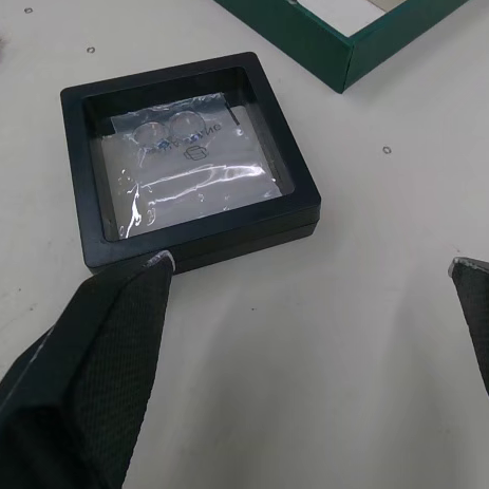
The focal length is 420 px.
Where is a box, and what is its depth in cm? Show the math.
Location: (188, 164)
Opposite edges: (74, 190), (295, 146)
Apparent size = √((295 − 74)² + (190 − 146)²) = 225 px
Physical size ≈ 6.8 cm
Distance from the camera = focal length × physical size ÷ apparent size = 420 × 6.8 ÷ 225 = 12.7 cm
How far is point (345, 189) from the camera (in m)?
0.148
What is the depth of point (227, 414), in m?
0.112
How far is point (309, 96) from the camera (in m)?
0.168
